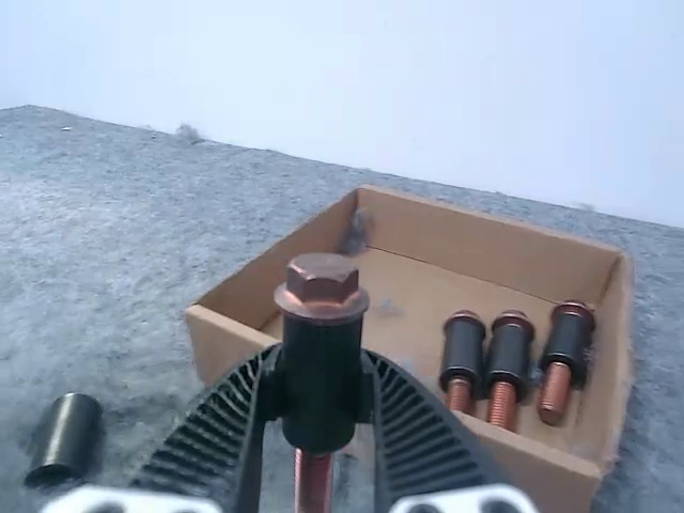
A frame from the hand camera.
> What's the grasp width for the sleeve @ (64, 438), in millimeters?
21mm
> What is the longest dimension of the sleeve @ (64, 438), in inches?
1.3in
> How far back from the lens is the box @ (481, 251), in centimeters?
27.4cm
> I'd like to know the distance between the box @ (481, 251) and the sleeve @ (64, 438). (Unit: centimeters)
21.5cm
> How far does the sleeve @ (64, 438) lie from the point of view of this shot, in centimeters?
17.4cm
